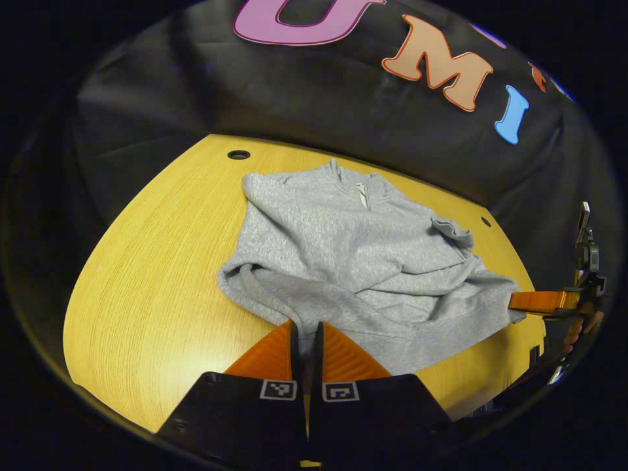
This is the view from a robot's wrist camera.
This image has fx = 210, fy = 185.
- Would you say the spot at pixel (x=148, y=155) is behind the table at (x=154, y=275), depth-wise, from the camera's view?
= yes
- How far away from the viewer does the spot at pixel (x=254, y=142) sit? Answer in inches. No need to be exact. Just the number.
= 20
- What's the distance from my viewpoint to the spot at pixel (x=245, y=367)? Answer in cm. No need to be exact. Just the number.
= 8
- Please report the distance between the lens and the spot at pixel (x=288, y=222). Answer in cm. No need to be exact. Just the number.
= 26
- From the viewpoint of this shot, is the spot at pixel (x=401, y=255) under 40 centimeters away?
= yes
